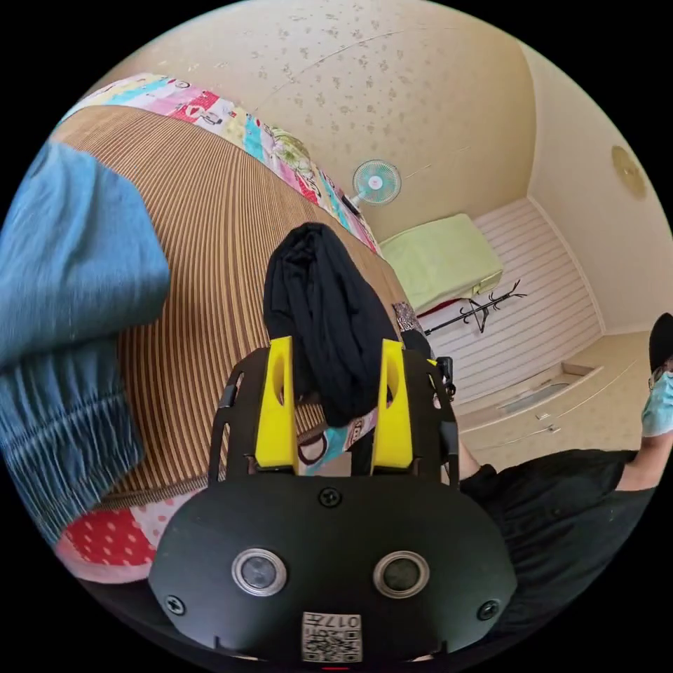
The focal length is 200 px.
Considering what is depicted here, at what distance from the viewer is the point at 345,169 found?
120.2 centimetres

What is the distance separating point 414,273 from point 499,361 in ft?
5.127

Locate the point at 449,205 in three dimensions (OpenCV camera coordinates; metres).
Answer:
(1.273, -1.621, 1.766)

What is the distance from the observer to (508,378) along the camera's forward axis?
6.507 feet

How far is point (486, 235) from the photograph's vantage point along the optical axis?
197.4 cm

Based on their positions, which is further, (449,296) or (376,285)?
(449,296)

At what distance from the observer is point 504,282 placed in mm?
1935

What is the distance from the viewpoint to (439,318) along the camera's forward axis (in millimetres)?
2331

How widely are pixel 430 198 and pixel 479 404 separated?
2502 mm

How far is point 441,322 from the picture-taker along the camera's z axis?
2322mm

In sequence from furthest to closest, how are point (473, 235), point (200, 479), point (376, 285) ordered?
point (473, 235)
point (376, 285)
point (200, 479)

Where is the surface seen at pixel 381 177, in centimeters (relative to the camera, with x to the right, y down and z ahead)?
(30.5, -123.6, 114.1)

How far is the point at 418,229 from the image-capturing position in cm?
203.3

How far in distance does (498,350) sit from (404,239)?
6.017 feet

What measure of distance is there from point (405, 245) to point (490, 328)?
4.895ft

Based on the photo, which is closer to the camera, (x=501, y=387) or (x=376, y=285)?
(x=376, y=285)

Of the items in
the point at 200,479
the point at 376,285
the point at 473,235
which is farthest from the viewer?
the point at 473,235

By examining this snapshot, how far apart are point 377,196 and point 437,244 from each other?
1.130 m

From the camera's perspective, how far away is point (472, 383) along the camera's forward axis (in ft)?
7.289

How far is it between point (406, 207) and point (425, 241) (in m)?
0.483

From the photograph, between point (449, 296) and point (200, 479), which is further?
point (449, 296)

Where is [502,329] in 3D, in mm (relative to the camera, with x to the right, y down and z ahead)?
(2064, -201, 2005)

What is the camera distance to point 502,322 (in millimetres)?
2004
